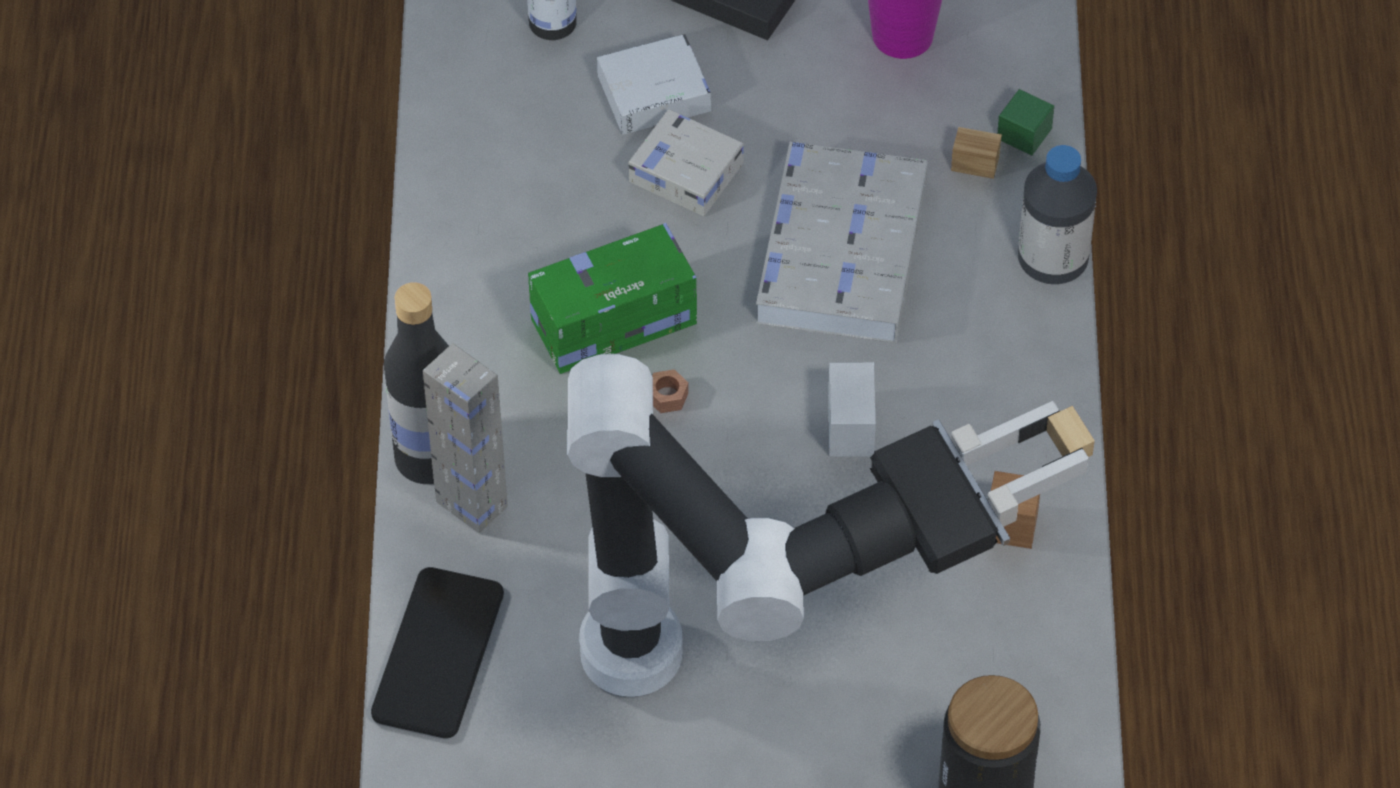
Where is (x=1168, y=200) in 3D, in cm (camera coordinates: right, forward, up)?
(52.7, 476.4, 21.8)

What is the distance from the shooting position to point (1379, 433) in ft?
15.033

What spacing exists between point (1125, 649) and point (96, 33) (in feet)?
4.651

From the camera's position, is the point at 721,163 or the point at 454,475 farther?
the point at 721,163

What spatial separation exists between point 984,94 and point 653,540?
0.698 m

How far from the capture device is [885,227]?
3743mm

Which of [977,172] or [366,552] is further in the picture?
[366,552]

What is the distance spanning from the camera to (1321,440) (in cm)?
457.7

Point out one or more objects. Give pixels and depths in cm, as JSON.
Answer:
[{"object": "block", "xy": [851, 409], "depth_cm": 360.7}]

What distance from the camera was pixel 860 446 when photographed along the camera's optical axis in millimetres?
3627

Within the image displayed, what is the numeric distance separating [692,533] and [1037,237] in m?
0.626

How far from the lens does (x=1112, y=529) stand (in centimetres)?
451.3

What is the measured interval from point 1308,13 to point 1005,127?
1202 mm

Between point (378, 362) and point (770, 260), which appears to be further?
point (378, 362)

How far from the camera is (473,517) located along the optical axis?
3.581 meters

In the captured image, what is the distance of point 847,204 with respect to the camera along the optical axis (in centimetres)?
375.8

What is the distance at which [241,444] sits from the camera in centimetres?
458.0

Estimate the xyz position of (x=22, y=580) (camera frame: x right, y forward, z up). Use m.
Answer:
(-0.717, 4.482, -0.197)
